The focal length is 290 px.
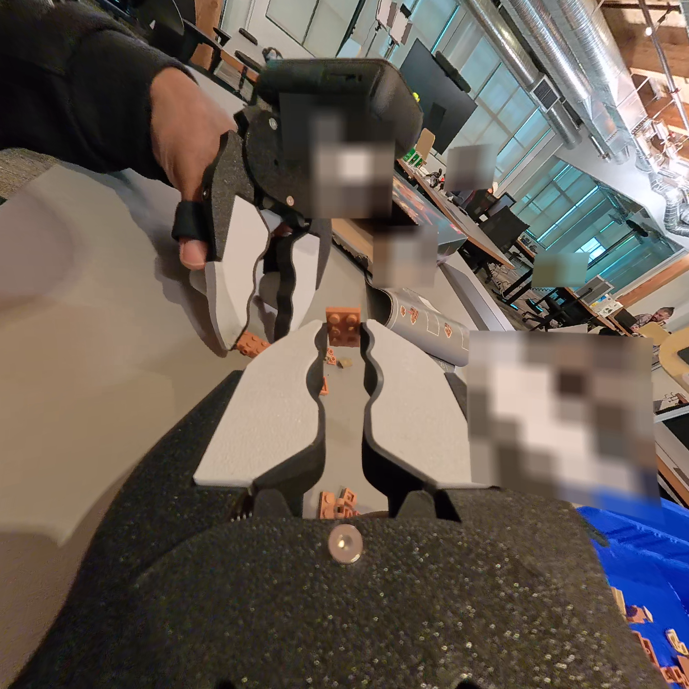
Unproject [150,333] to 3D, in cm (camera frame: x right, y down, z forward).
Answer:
(-12.0, -0.7, 17.9)

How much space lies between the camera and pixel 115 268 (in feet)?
0.634

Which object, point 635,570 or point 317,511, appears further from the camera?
point 635,570

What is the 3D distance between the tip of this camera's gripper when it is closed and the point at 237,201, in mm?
100

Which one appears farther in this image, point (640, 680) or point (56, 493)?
point (56, 493)

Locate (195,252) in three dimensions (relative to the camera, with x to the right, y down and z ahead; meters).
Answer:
(-0.091, -0.056, 0.175)

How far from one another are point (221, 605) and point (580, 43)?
5996mm

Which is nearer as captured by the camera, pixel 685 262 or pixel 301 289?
pixel 301 289

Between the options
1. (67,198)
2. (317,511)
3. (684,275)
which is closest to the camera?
(317,511)

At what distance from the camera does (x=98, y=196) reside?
22.6 cm

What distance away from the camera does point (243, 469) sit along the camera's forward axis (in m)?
0.065

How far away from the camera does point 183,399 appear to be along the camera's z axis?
0.540ft

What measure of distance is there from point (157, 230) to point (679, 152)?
711.9 cm

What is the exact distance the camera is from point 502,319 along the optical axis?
0.658 meters

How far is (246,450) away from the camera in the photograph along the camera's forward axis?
2.72 inches

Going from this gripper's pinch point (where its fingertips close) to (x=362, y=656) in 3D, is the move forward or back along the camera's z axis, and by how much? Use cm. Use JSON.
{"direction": "back", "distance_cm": 10.5}

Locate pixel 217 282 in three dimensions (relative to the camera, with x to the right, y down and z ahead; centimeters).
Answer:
(-7.5, -3.6, 17.0)

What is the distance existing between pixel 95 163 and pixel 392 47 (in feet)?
18.996

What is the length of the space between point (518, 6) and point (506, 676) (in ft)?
20.095

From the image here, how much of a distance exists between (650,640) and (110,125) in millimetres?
575

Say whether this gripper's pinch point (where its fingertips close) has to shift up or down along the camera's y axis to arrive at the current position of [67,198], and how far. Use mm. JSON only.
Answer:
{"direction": "up", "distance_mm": 95}

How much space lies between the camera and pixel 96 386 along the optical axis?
145 mm

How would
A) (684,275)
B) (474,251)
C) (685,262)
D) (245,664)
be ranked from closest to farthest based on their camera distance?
(245,664) < (474,251) < (685,262) < (684,275)

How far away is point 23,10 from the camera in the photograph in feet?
0.560

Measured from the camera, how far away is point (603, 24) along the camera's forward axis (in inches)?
135.63

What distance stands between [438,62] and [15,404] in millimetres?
5827

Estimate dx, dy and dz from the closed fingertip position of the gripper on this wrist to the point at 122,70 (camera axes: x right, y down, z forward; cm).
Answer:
(-13.7, -16.0, 3.5)
